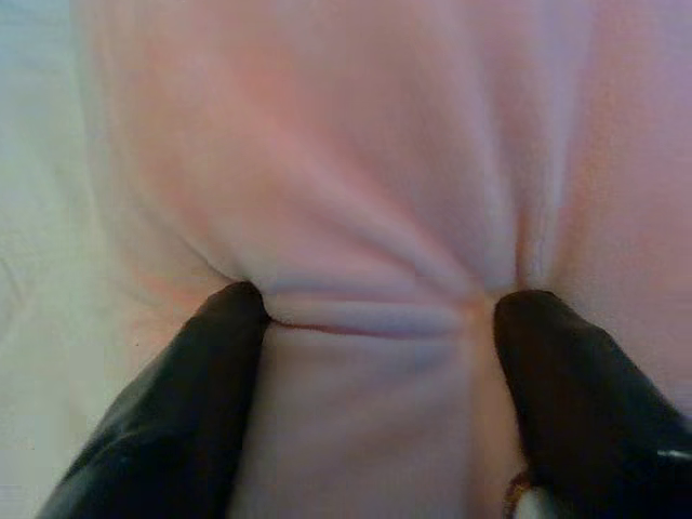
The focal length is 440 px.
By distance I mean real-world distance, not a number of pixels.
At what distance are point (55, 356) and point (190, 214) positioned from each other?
96 millimetres

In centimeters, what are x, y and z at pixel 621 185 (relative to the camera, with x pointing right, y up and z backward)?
(5.3, 1.5, -8.4)

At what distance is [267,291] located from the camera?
8.6cm

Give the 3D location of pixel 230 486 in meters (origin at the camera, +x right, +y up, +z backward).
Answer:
(-0.019, -0.038, -0.073)

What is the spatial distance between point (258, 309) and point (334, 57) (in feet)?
0.16

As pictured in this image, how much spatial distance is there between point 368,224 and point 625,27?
60 mm

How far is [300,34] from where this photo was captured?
0.08 m

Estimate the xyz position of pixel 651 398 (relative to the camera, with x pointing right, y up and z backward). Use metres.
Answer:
(0.043, -0.020, -0.062)

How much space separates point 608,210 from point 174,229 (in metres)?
0.09

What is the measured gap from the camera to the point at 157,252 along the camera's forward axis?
0.10m

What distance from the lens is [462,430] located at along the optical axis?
8.6 centimetres

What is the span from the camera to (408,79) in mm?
78

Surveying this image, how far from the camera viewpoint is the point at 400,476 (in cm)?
8.2

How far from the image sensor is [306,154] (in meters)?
0.08

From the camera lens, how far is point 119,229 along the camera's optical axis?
0.11 m

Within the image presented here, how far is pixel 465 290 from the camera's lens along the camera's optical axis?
0.293 feet

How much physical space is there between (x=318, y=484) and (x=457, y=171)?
0.06 metres

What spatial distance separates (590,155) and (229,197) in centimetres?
7.0
